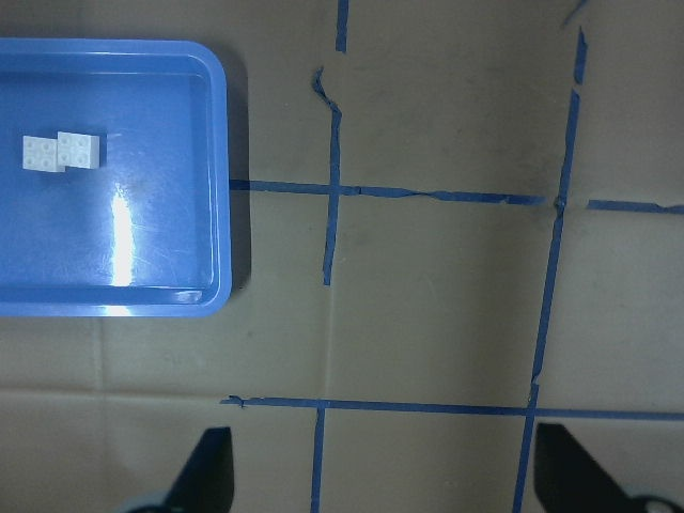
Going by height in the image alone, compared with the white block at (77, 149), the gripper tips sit lower.
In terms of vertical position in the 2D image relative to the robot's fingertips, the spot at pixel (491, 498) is further down.
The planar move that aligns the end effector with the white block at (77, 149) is 11 in to the left and 5 in up.
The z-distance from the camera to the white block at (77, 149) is 19 in.
